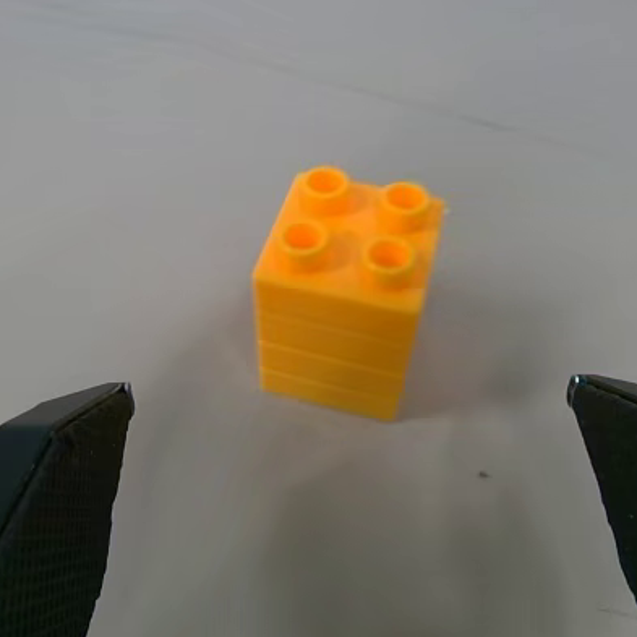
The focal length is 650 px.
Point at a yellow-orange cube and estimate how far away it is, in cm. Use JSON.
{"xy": [347, 294], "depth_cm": 12.0}
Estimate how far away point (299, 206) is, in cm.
13.2
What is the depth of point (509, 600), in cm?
12.0
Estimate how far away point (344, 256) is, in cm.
12.5
